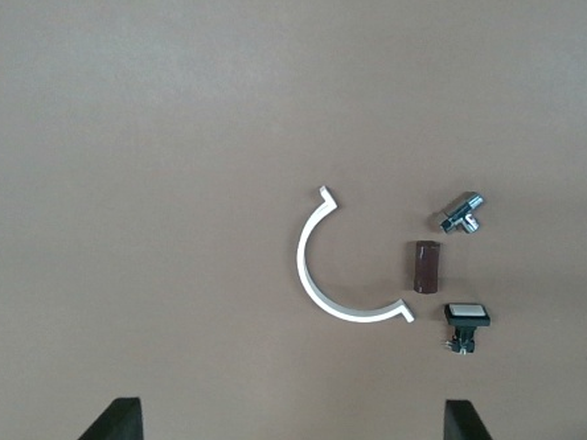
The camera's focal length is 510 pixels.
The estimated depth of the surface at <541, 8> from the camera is 22.2 in.
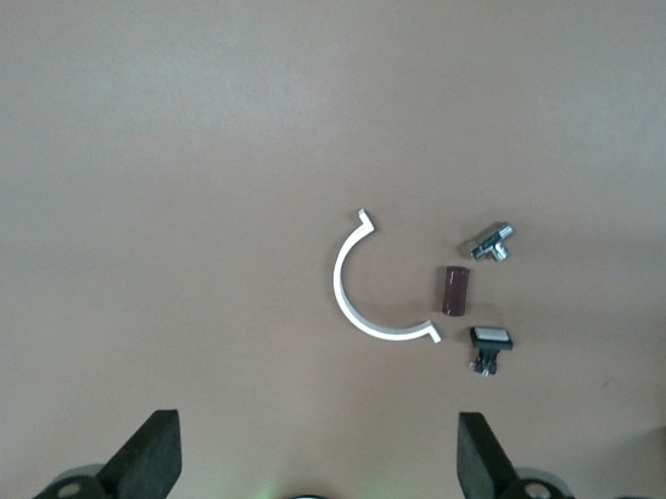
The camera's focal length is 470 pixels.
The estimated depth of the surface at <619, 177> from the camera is 22.5 in.
